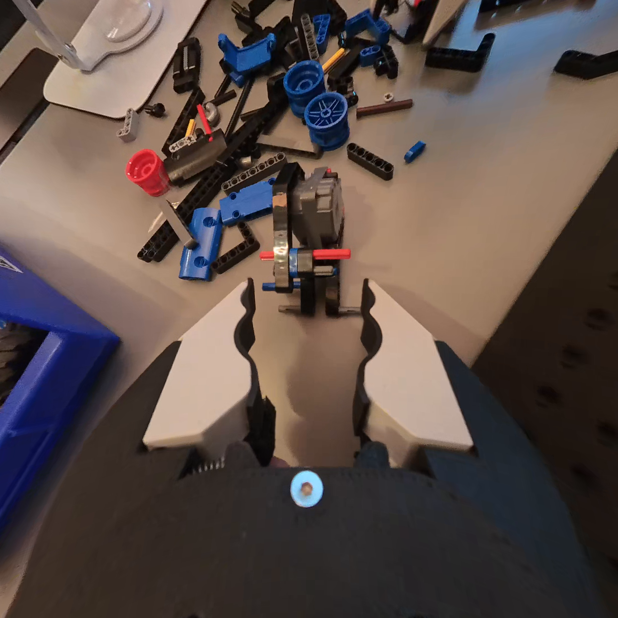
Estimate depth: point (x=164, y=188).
8.7 in.

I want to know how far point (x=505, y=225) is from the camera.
6.1 in.

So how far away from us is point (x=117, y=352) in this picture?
7.9 in.

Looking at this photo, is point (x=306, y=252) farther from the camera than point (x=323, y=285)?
No.

